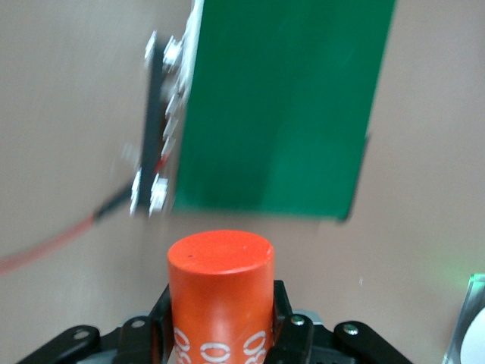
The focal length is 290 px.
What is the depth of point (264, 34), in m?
0.20
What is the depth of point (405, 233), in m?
0.38
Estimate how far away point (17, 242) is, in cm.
24.1
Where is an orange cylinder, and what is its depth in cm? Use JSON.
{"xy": [221, 271], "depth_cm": 11.1}
